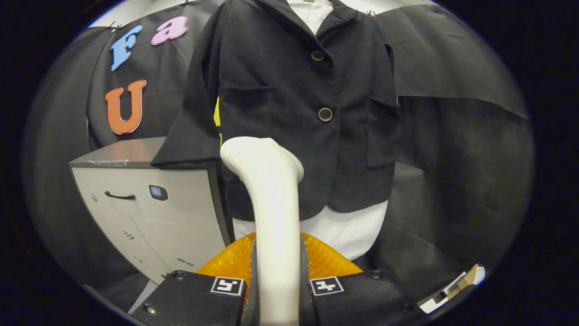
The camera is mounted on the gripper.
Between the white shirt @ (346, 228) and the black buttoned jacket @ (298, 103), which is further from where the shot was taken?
the white shirt

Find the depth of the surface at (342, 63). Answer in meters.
about 0.268 m

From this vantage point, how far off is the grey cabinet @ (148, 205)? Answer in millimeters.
about 284 mm

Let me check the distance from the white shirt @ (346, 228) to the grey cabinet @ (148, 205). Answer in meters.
about 0.450 m

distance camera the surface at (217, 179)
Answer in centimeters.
about 31.4 cm

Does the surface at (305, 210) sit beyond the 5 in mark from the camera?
yes

